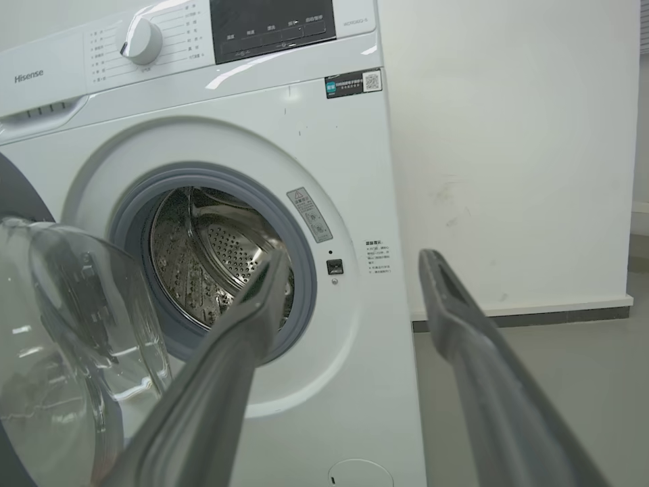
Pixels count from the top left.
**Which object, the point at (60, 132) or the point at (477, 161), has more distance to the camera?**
point at (477, 161)

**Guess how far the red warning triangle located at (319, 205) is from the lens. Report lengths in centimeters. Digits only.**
Can't see any red warning triangle.

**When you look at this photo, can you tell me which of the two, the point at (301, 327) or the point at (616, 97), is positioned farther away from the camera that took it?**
point at (616, 97)

